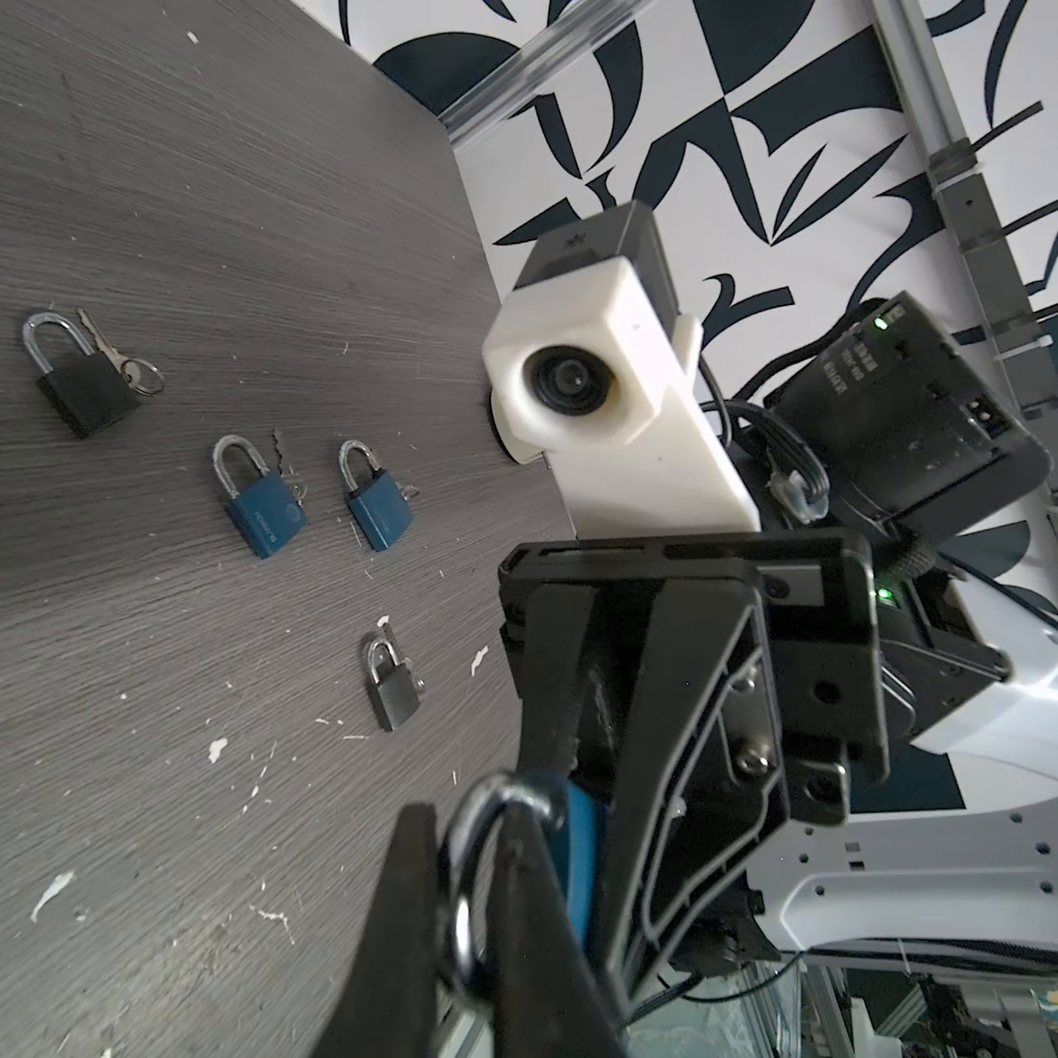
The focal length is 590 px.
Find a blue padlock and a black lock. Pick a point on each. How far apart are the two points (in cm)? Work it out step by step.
Blue padlock: at (377, 501), depth ~ 40.0 cm
Black lock: at (395, 689), depth ~ 37.2 cm
Offset across the image ~ 11.2 cm
Depth offset = 40.0 - 37.2 = 2.8 cm
Straight-line distance = sqrt(offset across the image**2 + depth offset**2) = sqrt(11.2**2 + 2.8**2) = 11.5 cm
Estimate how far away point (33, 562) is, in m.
0.23
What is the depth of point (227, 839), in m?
0.27
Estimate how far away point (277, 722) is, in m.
0.31
